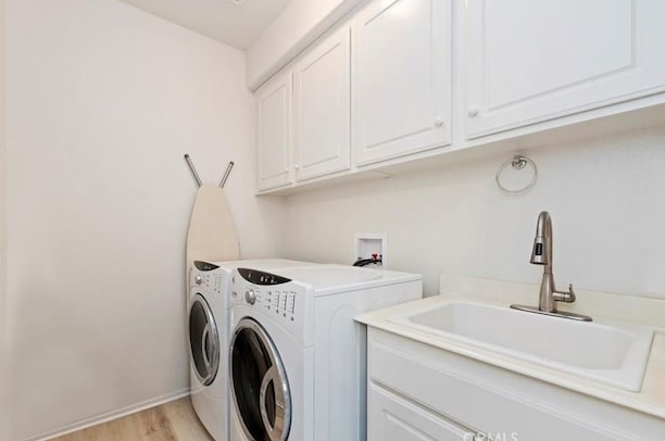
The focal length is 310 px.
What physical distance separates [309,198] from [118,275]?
1.36 meters

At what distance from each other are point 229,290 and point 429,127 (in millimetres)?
1182

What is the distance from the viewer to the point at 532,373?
70cm

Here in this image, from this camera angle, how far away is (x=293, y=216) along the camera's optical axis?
2.62m

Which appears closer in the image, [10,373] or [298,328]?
[298,328]

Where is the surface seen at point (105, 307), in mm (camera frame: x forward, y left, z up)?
(1885, 1385, -534)

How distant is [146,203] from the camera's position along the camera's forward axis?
202 cm

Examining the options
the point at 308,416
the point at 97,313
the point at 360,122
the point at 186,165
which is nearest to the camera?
the point at 308,416

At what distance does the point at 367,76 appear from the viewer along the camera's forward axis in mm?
1501

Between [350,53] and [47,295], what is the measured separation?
2108mm

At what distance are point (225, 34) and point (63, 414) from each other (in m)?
2.62

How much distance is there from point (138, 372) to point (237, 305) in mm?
1139

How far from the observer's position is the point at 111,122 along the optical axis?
1.91 m

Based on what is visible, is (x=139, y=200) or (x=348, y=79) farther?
(x=139, y=200)

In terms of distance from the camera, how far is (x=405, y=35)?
1.32 metres

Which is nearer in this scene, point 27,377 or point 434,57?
point 434,57

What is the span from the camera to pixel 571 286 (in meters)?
1.11

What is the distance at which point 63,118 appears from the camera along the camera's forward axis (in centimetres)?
175

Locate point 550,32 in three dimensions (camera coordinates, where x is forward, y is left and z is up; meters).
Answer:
(0.95, -0.67, 0.58)

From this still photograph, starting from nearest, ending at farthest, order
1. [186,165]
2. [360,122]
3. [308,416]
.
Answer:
[308,416] → [360,122] → [186,165]

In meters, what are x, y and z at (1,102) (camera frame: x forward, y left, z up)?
(1.53, 1.66, 0.59)

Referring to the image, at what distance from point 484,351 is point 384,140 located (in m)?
0.96

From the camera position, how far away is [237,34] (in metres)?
2.25
